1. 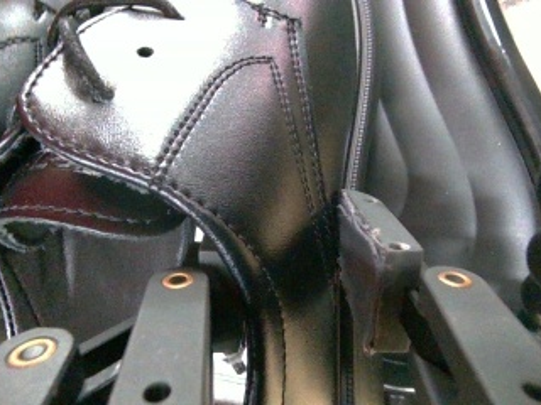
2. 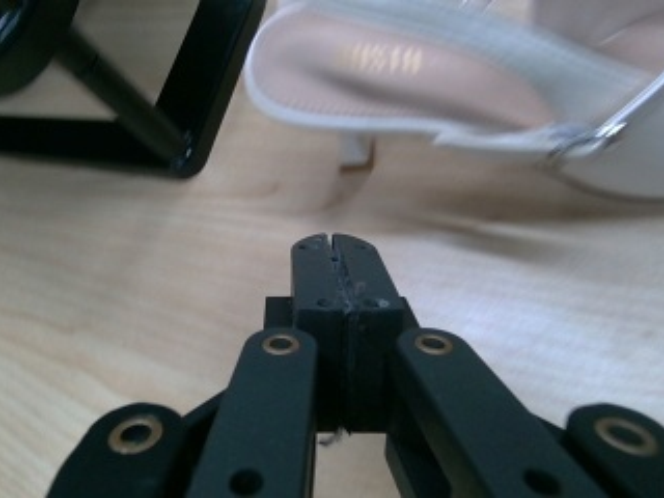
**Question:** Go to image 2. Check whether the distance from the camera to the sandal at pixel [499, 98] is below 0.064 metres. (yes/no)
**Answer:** No.

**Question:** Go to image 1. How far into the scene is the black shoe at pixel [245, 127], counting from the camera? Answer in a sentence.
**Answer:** Looking through the camera, the black shoe at pixel [245, 127] is about 0.085 metres away.

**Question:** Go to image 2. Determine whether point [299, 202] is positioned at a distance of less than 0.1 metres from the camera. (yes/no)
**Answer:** No.

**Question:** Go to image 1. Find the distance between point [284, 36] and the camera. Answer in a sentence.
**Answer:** Seen from the camera, point [284, 36] lies at a depth of 0.097 metres.

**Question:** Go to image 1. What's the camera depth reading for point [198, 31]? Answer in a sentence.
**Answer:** Measured from the camera, point [198, 31] is 0.093 metres away.

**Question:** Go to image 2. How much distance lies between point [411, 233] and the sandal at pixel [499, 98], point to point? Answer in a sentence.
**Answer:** Taking depth into account, point [411, 233] and the sandal at pixel [499, 98] are 0.065 metres apart.

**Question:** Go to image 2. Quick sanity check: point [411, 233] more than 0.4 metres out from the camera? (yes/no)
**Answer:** No.

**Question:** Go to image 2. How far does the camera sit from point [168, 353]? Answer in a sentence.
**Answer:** Along the camera's viewing axis, point [168, 353] is 0.201 metres out.

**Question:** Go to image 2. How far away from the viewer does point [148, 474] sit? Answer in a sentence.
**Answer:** The depth of point [148, 474] is 0.049 metres.

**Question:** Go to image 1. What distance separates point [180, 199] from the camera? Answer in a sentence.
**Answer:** In camera coordinates, point [180, 199] has a depth of 0.074 metres.

